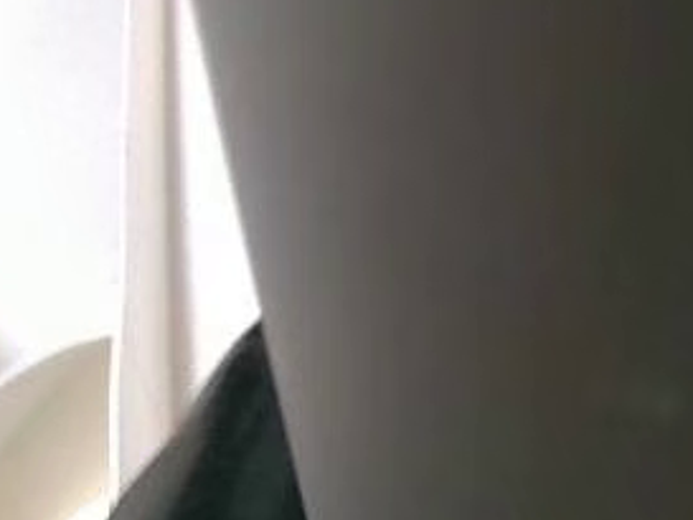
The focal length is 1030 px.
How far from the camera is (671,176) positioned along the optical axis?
4.4 cm

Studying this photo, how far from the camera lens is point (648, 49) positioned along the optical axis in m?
0.041

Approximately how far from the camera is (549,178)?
4.6 centimetres

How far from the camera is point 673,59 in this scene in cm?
4.1

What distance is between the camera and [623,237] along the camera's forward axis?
46 millimetres

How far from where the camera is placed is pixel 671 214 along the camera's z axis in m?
0.045

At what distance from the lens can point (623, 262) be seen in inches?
1.85

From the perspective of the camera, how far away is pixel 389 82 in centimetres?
4.7

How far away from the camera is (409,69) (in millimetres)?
46
